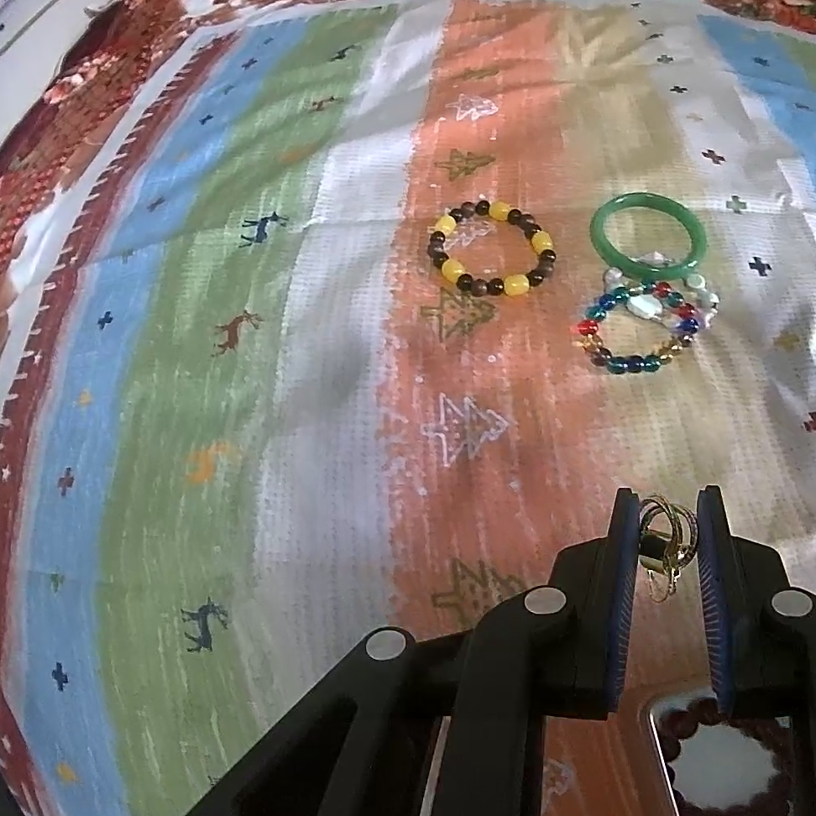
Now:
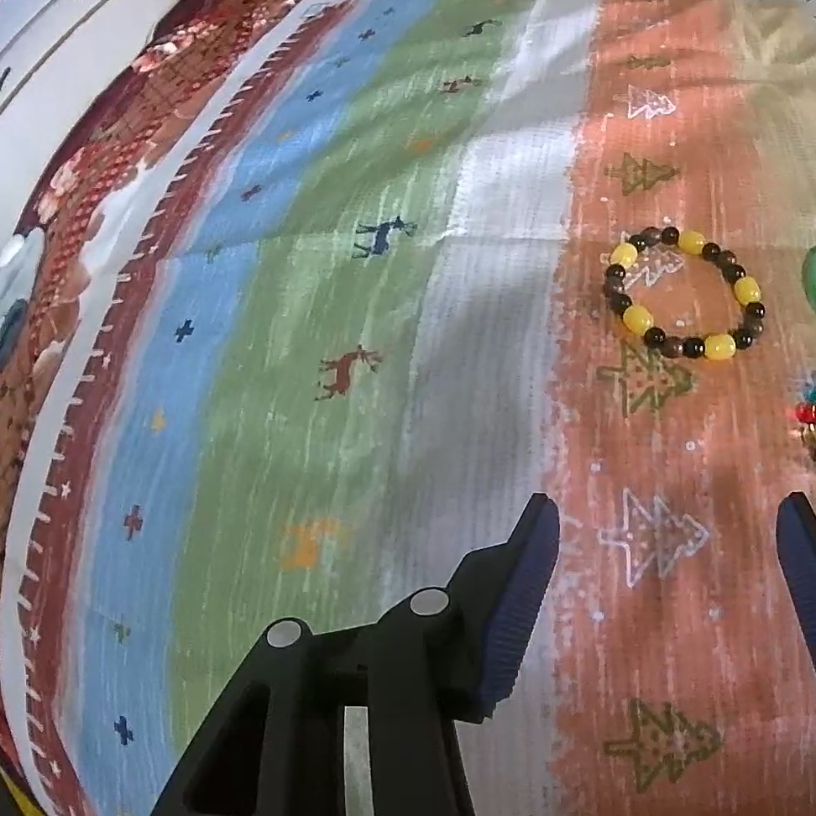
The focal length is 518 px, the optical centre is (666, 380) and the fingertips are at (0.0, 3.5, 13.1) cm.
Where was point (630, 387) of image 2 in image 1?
[445, 320]
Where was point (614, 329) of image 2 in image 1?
[435, 280]
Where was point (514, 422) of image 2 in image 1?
[357, 353]
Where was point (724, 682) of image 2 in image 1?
[527, 541]
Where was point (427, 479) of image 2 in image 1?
[295, 403]
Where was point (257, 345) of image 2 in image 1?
[165, 323]
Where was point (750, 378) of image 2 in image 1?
[542, 306]
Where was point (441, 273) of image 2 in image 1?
[306, 252]
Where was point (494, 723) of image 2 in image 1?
[343, 582]
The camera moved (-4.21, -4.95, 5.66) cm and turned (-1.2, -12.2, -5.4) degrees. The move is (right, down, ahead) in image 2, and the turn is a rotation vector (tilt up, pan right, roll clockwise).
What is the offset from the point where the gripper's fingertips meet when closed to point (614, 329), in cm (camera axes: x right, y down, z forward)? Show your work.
Match in image 1: (435, 280)
Lens distortion: too large to triangulate
Depth by eye ≈ 23.4 cm
Right of the camera = (x − centre x) × depth ÷ focal length = (614 − 666) × 23.4 ÷ 518 = -2.3 cm
Down from the camera = (y − centre y) × depth ÷ focal length = (329 − 380) × 23.4 ÷ 518 = -2.3 cm
Offset = (right, down, depth) − fingertips = (-2.3, -2.3, 23.4) − (0.0, 3.5, 13.1) = (-2.3, -5.8, 10.3) cm
Between the fingers? no
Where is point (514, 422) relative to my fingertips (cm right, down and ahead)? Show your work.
Match in image 1: (357, 353)
Lens distortion: too large to triangulate
Depth by eye ≈ 20.6 cm
Right of the camera ≈ -6.3 cm
Down from the camera ≈ 1.7 cm
Offset = (right, down, depth) − fingertips = (-6.3, 1.7, 20.6) − (0.0, 3.5, 13.1) = (-6.3, -1.8, 7.5) cm
Between the fingers? no
